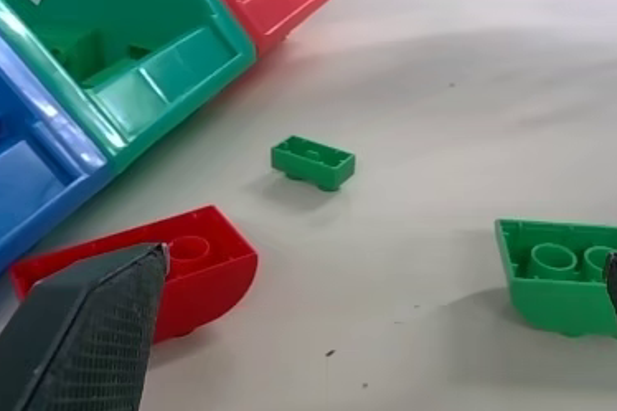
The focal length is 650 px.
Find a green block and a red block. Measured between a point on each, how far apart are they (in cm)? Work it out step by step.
Green block: pixel (306, 160), depth ~ 25.8 cm
Red block: pixel (211, 258), depth ~ 18.9 cm
Gap in the image plane ~ 4.3 cm
Depth gap = 25.8 - 18.9 = 6.9 cm
Straight-line distance = sqrt(gap in the image plane**2 + depth gap**2) = sqrt(4.3**2 + 6.9**2) = 8.1 cm
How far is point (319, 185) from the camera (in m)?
0.26
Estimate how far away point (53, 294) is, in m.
0.08
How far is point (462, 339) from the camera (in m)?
0.19
